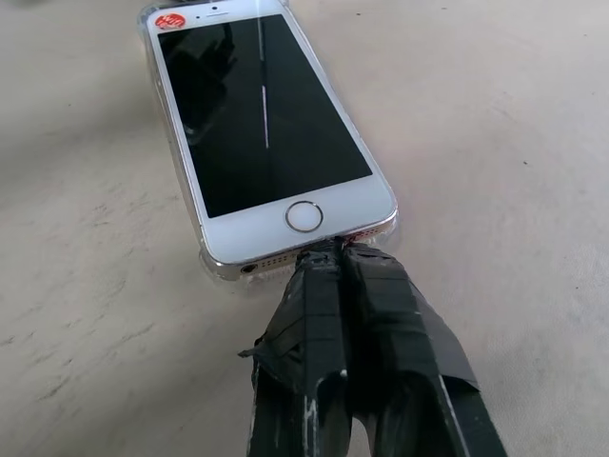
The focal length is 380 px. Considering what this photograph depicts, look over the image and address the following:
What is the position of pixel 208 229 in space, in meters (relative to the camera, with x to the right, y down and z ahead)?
(-0.024, 0.000, 0.100)

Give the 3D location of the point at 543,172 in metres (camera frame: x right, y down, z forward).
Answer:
(0.082, -0.019, 0.126)

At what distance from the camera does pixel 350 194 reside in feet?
0.356

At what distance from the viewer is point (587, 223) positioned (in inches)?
4.63

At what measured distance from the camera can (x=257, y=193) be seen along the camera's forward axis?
106 mm

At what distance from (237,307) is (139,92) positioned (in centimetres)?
8.5

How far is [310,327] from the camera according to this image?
6.2 cm

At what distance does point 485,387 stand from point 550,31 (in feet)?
0.502

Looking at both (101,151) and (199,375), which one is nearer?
(199,375)

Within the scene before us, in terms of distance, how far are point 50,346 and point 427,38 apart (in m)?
0.168

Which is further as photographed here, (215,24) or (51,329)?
(215,24)

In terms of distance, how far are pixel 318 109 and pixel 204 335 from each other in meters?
0.078

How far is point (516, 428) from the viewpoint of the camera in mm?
89

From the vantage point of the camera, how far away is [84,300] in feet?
0.323

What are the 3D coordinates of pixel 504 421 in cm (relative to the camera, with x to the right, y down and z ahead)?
(4.9, 4.6, 9.0)

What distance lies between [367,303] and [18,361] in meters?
0.085

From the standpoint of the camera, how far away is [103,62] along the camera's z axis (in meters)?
0.137

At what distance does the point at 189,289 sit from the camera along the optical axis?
10.1 centimetres

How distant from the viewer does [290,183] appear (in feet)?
0.356

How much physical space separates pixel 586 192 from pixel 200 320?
0.128m

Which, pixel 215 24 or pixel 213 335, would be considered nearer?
pixel 213 335
